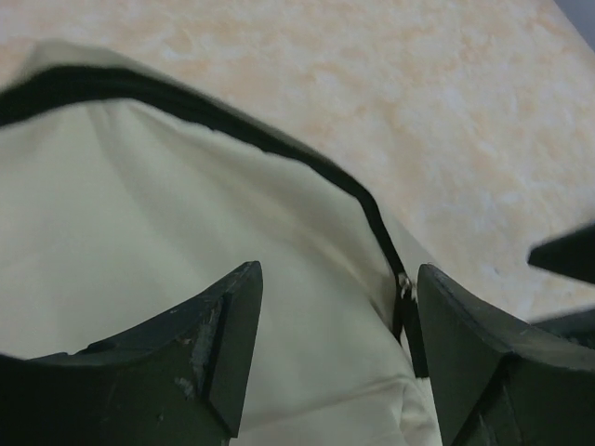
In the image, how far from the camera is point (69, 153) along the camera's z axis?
0.244 meters

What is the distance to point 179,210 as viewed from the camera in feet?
0.791

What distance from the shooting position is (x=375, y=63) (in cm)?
40.8

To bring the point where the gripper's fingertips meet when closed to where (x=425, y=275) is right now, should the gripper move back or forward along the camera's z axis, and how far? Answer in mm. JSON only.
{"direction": "back", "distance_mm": 19}

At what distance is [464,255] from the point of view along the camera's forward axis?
34.7cm

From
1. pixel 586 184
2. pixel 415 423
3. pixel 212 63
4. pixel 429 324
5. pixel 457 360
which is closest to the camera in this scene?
pixel 457 360

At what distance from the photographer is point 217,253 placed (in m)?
0.237

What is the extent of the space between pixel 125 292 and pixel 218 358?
0.141 metres

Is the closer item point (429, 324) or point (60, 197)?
point (429, 324)

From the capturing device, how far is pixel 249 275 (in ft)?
0.437

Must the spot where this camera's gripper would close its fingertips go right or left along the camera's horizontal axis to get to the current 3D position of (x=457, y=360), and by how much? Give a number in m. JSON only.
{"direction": "right", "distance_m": 0.024}

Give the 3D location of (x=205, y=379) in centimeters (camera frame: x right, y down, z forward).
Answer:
(-2.0, 3.6, 9.3)

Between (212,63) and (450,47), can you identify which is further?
(450,47)

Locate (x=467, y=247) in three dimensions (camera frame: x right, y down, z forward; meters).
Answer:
(0.154, 0.022, 0.351)

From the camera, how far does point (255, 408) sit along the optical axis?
0.674ft

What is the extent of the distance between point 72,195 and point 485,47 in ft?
1.534

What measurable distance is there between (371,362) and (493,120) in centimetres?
32.8

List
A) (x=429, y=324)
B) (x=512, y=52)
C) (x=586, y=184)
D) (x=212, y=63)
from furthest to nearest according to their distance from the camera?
(x=512, y=52) > (x=586, y=184) > (x=212, y=63) > (x=429, y=324)

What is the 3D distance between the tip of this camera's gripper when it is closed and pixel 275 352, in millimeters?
90

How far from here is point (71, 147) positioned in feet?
0.805

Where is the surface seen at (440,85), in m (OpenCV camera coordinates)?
(0.155, -0.149, 0.421)

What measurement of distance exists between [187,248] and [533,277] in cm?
31.0

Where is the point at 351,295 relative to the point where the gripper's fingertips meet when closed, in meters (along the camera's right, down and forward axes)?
(0.018, 0.024, 0.092)

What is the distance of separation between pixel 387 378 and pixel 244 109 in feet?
0.801

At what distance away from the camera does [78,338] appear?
0.699 feet

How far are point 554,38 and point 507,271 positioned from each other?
37.7 centimetres

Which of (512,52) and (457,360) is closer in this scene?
(457,360)
